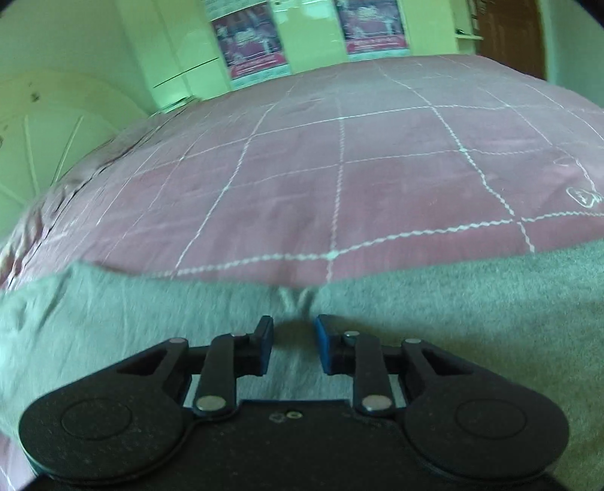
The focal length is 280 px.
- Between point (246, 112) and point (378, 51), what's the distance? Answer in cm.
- They're about 130.1 cm apart.
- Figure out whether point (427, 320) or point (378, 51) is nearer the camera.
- Point (427, 320) sits closer.
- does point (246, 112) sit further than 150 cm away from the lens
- no
